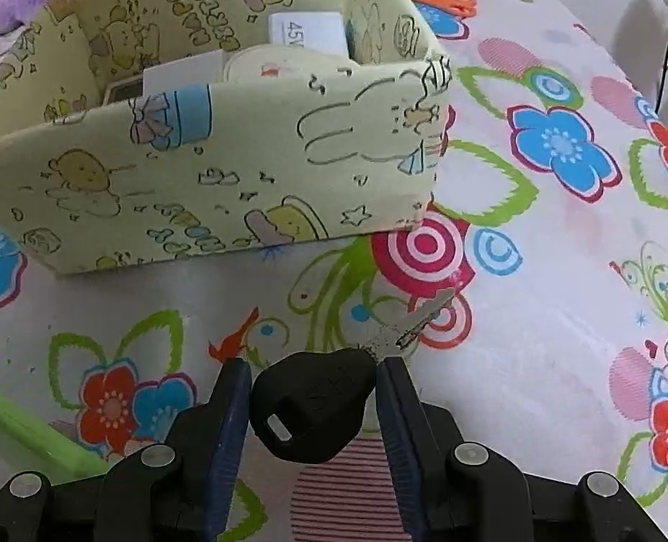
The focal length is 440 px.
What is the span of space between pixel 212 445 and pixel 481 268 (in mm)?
163

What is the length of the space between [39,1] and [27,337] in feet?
1.356

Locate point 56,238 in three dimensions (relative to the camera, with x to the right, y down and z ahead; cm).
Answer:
(-12.5, -1.4, 17.2)

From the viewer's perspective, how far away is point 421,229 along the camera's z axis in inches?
8.69

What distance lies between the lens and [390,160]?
16.8 centimetres

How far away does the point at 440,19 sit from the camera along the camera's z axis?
0.328 meters

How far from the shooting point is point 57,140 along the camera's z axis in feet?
0.406

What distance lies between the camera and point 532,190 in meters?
0.233

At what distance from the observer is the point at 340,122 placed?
0.144 m

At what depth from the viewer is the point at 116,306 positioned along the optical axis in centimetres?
19.9

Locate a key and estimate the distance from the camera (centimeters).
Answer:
(317, 404), 11.8 centimeters

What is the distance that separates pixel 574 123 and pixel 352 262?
195mm

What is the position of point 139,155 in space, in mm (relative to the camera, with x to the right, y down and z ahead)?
(-67, -39, 138)

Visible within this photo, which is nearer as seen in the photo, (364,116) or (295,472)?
(364,116)

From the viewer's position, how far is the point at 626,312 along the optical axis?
0.195 m

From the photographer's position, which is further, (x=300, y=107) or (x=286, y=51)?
(x=286, y=51)

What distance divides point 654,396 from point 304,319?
18.0cm

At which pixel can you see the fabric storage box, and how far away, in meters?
(209, 170), 0.153 meters

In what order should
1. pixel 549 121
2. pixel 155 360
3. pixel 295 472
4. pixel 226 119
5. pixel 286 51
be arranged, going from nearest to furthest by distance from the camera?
pixel 226 119 → pixel 295 472 → pixel 155 360 → pixel 286 51 → pixel 549 121
